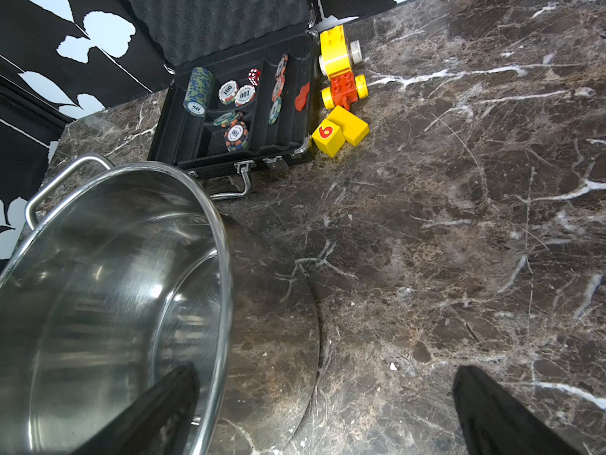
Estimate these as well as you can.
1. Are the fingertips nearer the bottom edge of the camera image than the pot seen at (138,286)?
yes
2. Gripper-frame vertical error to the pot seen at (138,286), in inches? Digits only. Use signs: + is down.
4.6
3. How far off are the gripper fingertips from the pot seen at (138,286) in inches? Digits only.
12.4
